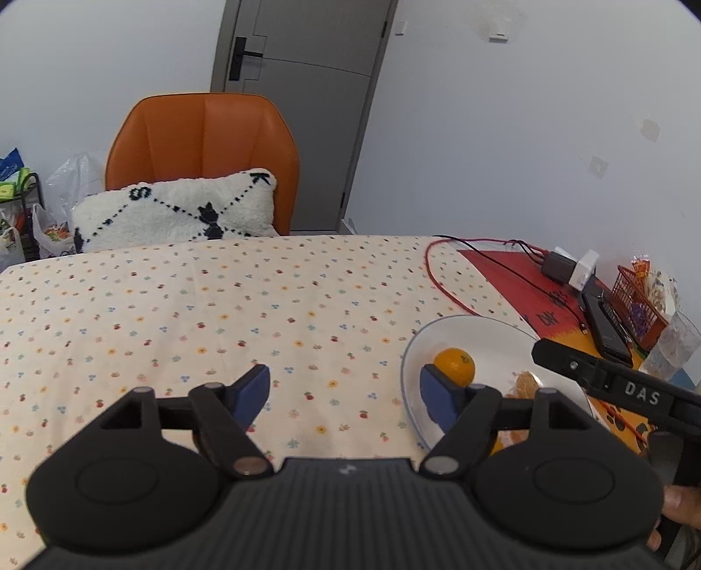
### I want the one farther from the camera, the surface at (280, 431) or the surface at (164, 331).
the surface at (164, 331)

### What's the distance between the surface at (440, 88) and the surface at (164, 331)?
135.5 cm

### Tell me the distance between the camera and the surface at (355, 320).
33.7 cm

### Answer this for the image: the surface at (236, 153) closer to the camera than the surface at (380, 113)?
yes

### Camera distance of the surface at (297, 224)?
196.3 cm

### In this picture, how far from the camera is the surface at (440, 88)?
112.5 cm

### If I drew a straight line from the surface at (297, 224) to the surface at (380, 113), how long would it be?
83.1 cm

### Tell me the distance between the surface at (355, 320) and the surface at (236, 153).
60.4 cm

